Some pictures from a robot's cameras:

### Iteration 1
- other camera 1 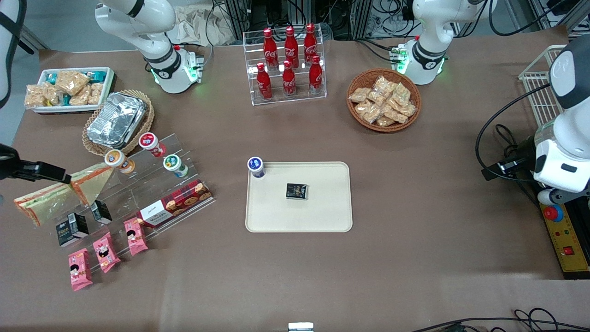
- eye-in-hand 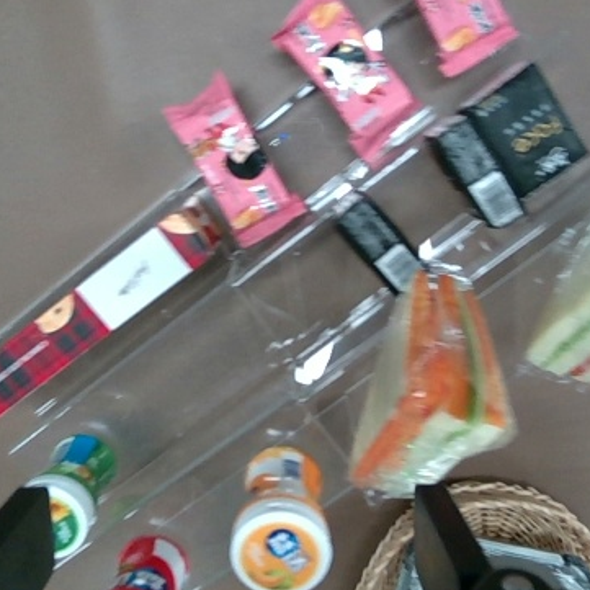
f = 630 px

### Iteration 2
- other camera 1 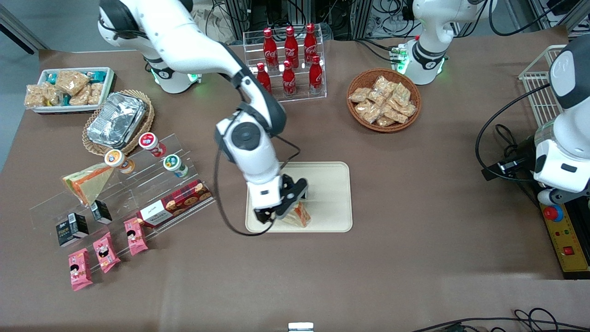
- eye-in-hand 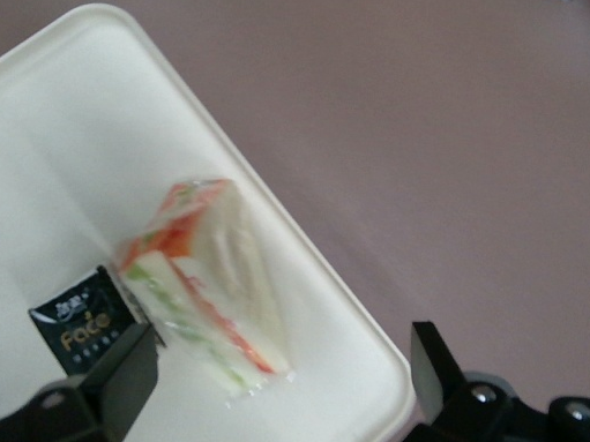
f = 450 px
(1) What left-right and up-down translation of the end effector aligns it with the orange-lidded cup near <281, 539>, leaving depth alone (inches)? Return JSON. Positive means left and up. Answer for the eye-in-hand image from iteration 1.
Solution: {"left_in": -0.4, "up_in": -4.6}
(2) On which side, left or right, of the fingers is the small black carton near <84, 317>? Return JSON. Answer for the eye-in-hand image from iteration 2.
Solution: {"value": "left"}
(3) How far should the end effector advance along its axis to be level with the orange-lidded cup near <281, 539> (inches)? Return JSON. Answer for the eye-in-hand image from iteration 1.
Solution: {"value_in": 7.0}
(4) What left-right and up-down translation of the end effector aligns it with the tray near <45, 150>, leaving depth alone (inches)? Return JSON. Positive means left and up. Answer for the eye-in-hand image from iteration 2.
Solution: {"left_in": 7.2, "up_in": 2.0}
